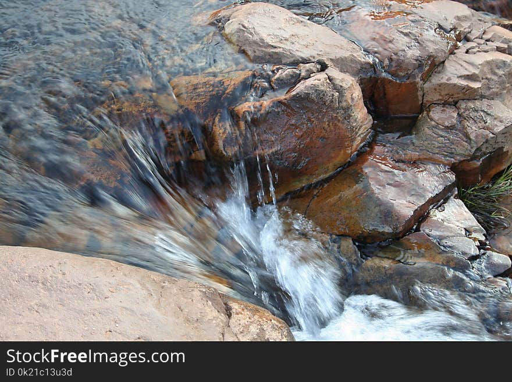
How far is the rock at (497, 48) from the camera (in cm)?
436.3
